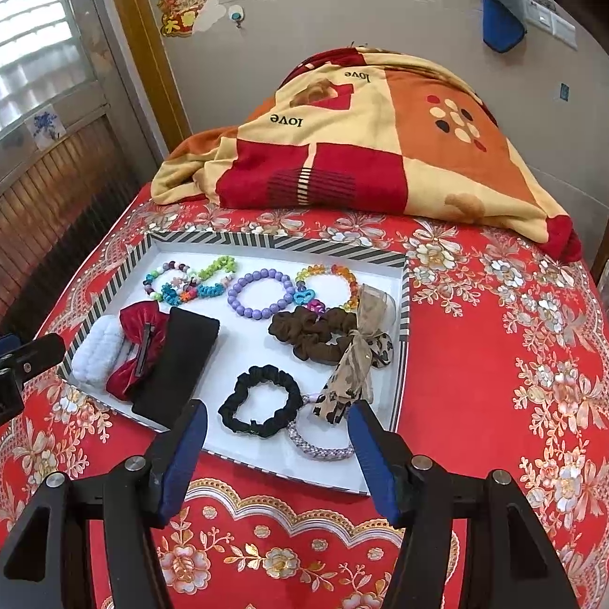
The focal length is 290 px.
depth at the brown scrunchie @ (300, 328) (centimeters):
24.9
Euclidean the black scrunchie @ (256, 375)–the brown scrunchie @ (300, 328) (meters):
0.055
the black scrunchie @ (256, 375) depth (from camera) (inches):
9.7
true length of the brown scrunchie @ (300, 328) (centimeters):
7.5
